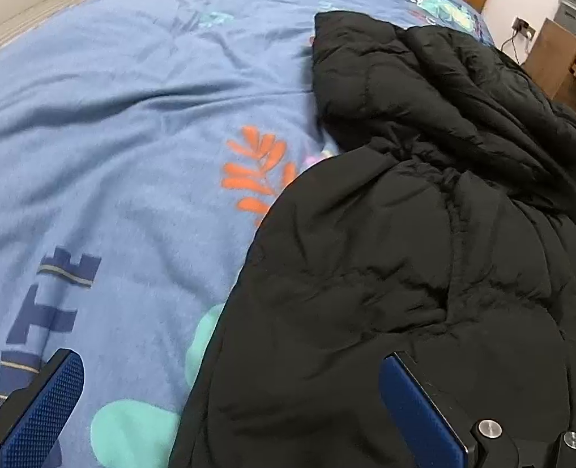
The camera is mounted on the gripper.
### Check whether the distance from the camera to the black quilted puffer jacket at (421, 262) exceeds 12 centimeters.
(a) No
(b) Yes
b

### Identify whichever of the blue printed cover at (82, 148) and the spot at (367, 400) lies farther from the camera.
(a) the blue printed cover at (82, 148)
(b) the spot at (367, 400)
a

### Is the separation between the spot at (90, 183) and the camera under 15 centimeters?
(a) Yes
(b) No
b

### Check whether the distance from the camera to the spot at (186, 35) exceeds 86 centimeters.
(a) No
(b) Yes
a

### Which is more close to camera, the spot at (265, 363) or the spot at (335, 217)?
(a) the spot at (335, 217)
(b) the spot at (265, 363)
b

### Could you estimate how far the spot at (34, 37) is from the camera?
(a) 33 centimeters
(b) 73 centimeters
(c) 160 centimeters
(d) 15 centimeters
a

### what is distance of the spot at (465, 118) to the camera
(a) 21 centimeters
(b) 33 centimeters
b

